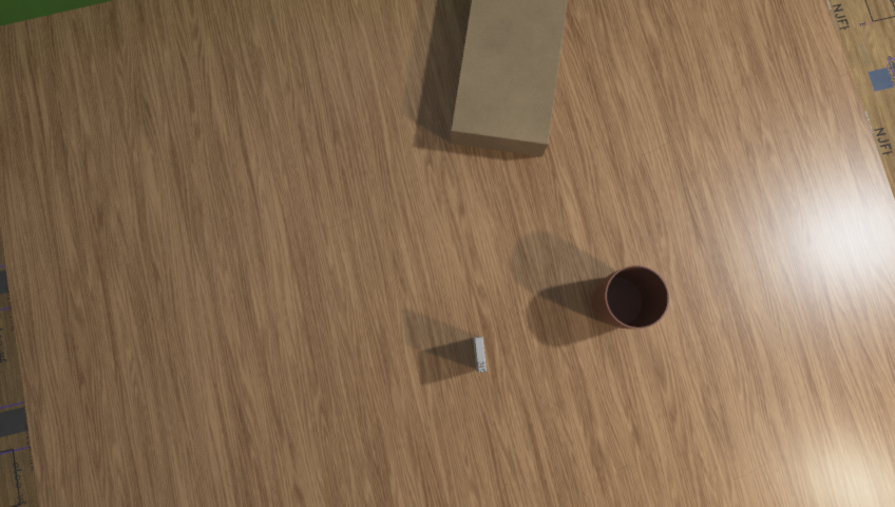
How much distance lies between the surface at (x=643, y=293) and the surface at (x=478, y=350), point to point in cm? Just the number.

21.4

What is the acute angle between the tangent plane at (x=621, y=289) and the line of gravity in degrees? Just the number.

90

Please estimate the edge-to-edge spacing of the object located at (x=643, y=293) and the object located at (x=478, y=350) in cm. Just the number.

13.5

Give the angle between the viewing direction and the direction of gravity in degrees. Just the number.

8

